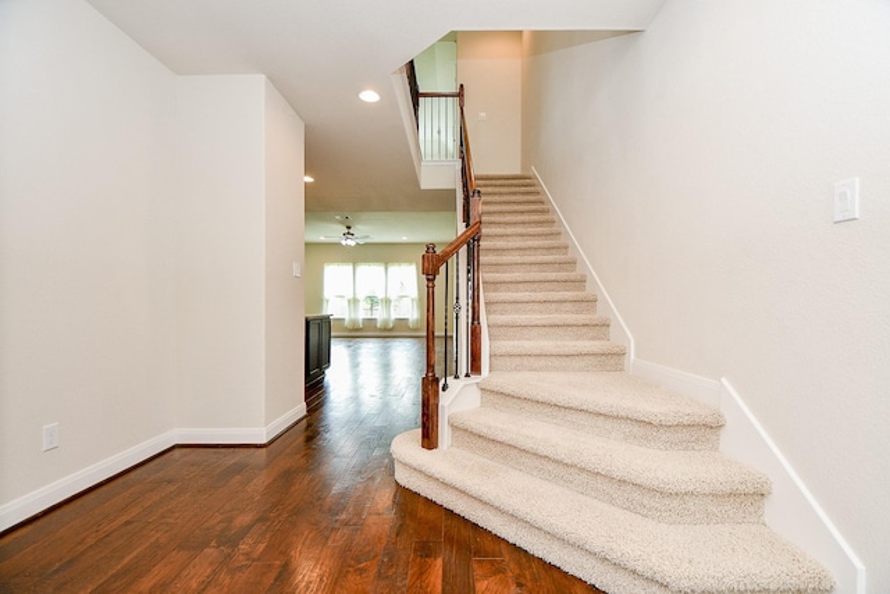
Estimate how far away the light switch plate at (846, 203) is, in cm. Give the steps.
Endpoints: (847, 179), (847, 221)
Actual span ≈ 12.9 cm
Apparent span = 221 − 179 = 42 px
Focal length ≈ 410 px
Depth = focal length × actual span ÷ apparent span = 410 × 12.9 ÷ 42 = 125.9 cm
